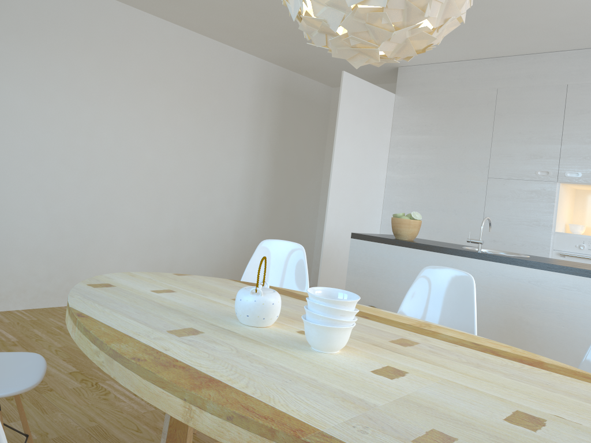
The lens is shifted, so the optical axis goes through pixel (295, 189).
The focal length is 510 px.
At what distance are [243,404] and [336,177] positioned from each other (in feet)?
13.0

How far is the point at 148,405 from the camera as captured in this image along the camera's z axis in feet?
8.58

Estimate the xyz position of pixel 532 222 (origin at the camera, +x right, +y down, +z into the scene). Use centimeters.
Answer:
(209, 30, 451)

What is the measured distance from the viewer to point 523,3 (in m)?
3.61

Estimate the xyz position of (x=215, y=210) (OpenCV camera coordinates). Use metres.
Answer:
(-0.87, 0.23, 5.53)

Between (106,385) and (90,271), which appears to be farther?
(90,271)

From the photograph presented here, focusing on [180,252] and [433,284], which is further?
[180,252]

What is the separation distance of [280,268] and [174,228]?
260cm

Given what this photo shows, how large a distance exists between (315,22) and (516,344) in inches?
86.2

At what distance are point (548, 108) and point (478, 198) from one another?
1001mm

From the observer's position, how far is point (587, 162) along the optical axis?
427 centimetres

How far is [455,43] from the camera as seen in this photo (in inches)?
181

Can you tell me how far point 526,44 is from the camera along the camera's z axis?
14.5 ft

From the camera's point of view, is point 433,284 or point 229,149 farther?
point 229,149

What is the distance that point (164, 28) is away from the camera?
16.1 feet

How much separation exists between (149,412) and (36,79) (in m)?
2.84

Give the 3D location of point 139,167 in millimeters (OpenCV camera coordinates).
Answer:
(-1469, -205, 4807)

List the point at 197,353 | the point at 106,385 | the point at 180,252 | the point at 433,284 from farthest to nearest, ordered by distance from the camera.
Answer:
1. the point at 180,252
2. the point at 106,385
3. the point at 433,284
4. the point at 197,353

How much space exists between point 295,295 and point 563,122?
133 inches

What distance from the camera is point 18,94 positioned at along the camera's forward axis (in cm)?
398

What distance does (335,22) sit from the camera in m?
1.48

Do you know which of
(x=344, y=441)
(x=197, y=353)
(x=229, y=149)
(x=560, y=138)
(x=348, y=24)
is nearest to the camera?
(x=344, y=441)

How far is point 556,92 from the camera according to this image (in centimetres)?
448
